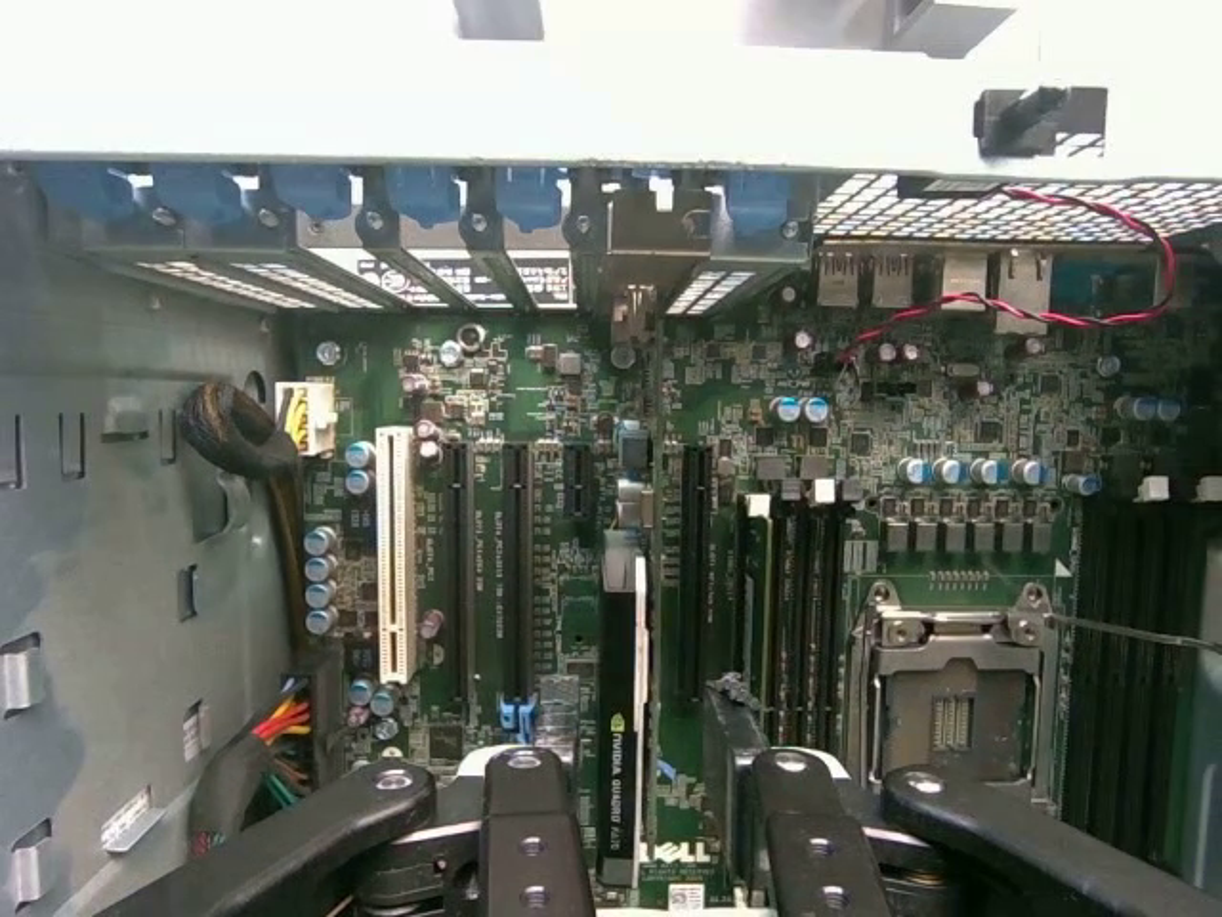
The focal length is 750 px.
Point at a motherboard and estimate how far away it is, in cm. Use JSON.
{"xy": [583, 526], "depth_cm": 26.2}
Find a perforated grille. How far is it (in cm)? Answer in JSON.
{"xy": [863, 209], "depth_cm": 18.9}
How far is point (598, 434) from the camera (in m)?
0.26
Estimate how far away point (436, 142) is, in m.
0.10
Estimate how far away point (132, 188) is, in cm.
14.0
